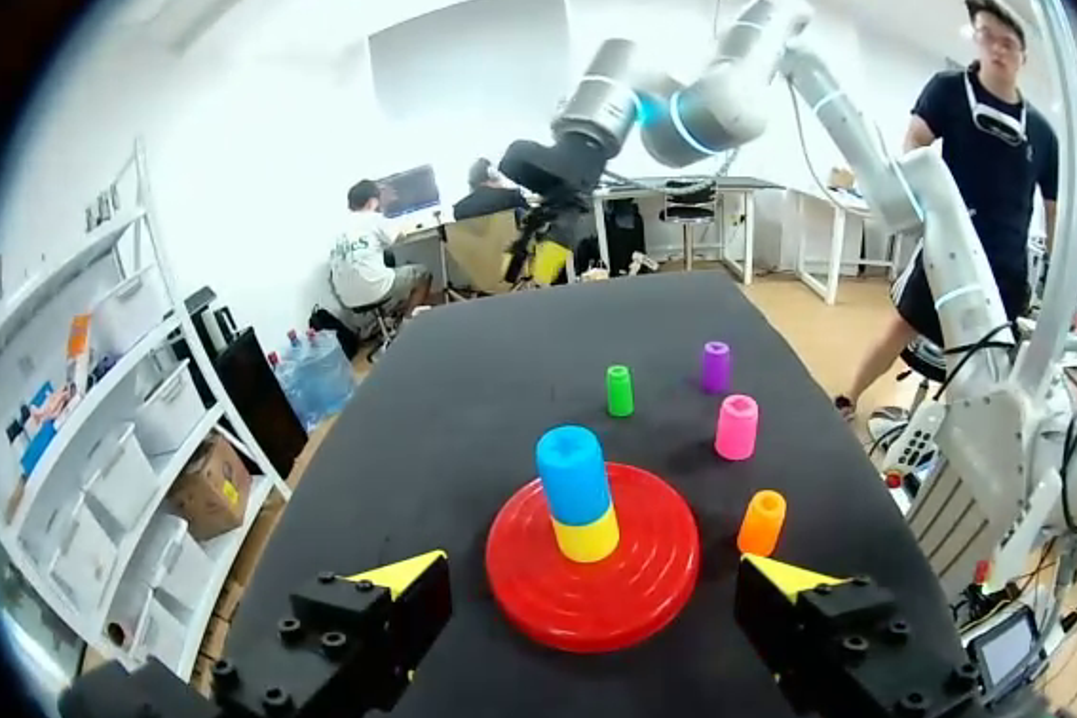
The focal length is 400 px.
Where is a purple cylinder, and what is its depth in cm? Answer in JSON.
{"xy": [715, 375], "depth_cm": 45.1}
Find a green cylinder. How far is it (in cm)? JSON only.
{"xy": [618, 375], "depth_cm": 42.5}
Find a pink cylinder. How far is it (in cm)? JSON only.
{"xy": [739, 413], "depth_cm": 35.0}
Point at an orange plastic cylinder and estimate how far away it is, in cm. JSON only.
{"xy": [766, 510], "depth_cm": 26.2}
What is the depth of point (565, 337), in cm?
63.1
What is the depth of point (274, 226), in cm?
170.4
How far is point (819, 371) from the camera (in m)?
1.673
